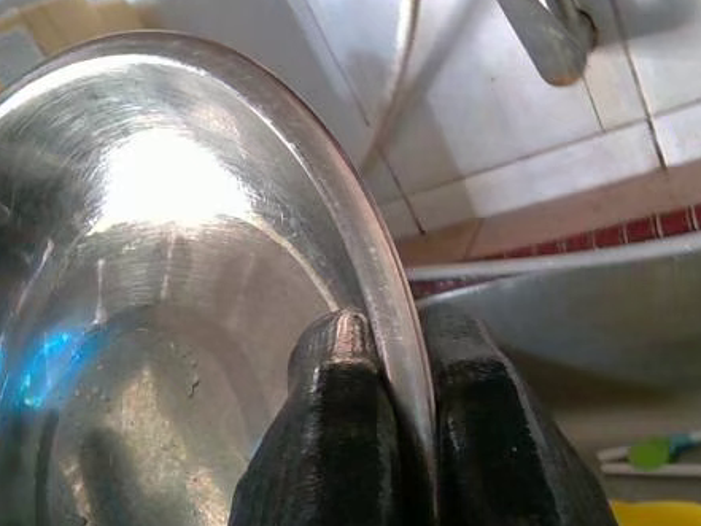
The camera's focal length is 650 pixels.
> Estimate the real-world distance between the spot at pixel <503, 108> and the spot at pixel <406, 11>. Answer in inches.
Measured point to point, the spot at pixel <503, 108> and the spot at pixel <406, 11> are 3.7 in apart.
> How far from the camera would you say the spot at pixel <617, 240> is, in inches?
From the viewpoint of this photo, the spot at pixel <617, 240> is 15.5 in away.
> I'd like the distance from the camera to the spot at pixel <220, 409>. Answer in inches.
Seen from the camera, the spot at pixel <220, 409> lies at a depth of 5.3 in.
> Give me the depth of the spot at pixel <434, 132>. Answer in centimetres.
The distance between the lens and the spot at pixel <434, 132> is 48.9 cm.
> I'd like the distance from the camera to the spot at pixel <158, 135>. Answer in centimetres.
From the viewpoint of this photo, the spot at pixel <158, 135> is 13.9 cm away.
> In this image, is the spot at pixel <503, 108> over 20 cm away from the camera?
yes
